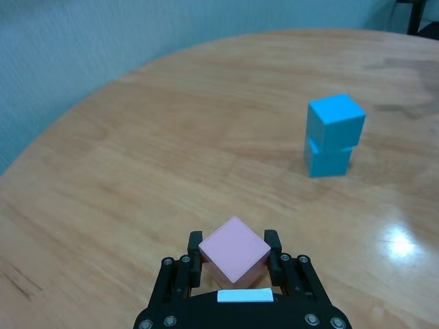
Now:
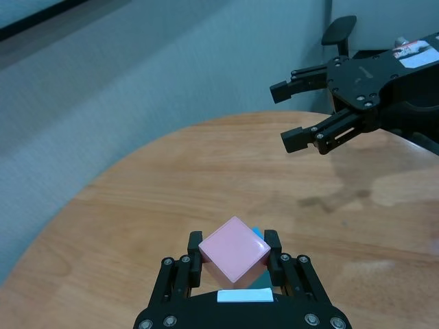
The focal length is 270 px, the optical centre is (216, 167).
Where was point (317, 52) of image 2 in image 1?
[384, 13]
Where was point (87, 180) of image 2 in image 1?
[131, 65]
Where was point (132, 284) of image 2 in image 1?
[175, 154]
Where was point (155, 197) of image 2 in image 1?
[206, 87]
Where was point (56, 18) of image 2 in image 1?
out of view
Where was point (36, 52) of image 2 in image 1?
out of view
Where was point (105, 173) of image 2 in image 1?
[151, 62]
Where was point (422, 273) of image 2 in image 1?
out of view
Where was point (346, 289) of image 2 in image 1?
[432, 186]
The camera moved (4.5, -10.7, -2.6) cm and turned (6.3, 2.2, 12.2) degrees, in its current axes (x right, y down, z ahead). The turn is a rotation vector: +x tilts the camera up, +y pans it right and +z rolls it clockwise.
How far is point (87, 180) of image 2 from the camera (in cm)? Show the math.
Match in image 1: (131, 65)
Lens distortion: small
Corrected for the turn = (131, 65) rotated by (-6.3, -2.2, -12.2) degrees = (106, 117)
Disparity in y = 117 - 180 = -63 px
Pixels from centre = 117 - 167 = -50 px
Depth = (focal length * move down - pixels from centre * move ahead) / disparity = (270 * (-10.7) - (-50) * (-2.6)) / (-63) = (-2889 - 130) / (-63) = -3019 / (-63) = 47.9 cm
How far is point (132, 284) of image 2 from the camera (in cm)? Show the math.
Match in image 1: (175, 154)
Lens distortion: small
Corrected for the turn = (175, 154) rotated by (-6.3, -2.2, -12.2) degrees = (166, 194)
Disparity in y = 194 - 284 = -90 px
Pixels from centre = 194 - 167 = 27 px
Depth = (focal length * move down - pixels from centre * move ahead) / disparity = (270 * (-10.7) - 27 * (-2.6)) / (-90) = (-2889 - (-70.2)) / (-90) = -2818.8 / (-90) = 31.3 cm
